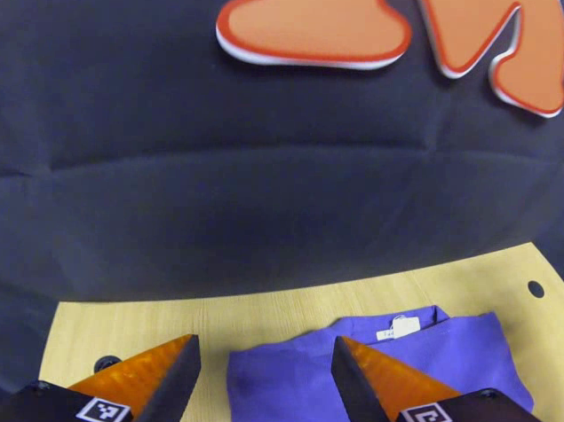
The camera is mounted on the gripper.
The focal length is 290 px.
whether point (242, 88) is farther from the viewer than point (167, 337)
(Y/N) -> N
Need depth of point (311, 214) from the camera. Tell me briefly. -> 29.3 cm from the camera.
Estimate how far from the lens point (32, 214) is. Tell me briefly. -> Estimated at 22.2 cm.
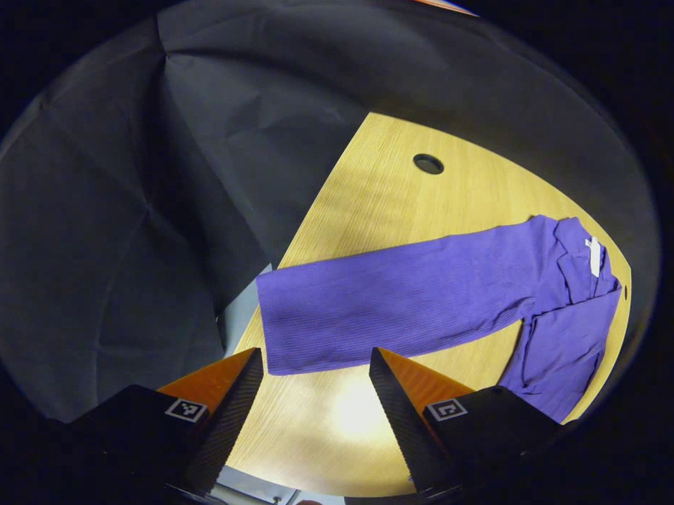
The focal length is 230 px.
whether point (234, 190) is farther from the viewer than point (499, 274)
(Y/N) -> Y
Need depth of point (279, 353) from the camera. Tell me briefly. -> 21.3 cm from the camera.
Estimate how far from the lens point (242, 170) is. Tell me briefly. -> Estimated at 56.7 cm.
